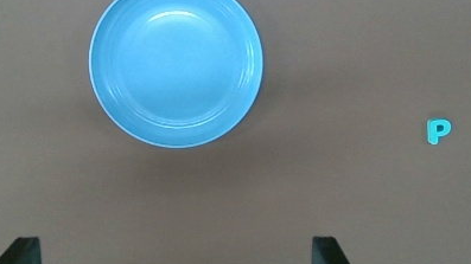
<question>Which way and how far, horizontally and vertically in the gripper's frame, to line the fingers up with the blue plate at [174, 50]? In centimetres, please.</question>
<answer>2.7 centimetres to the left, 5.7 centimetres up.</answer>
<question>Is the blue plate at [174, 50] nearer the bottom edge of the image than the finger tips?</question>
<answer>No.</answer>
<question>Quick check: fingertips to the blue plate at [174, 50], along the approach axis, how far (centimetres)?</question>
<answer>38.0 centimetres.</answer>
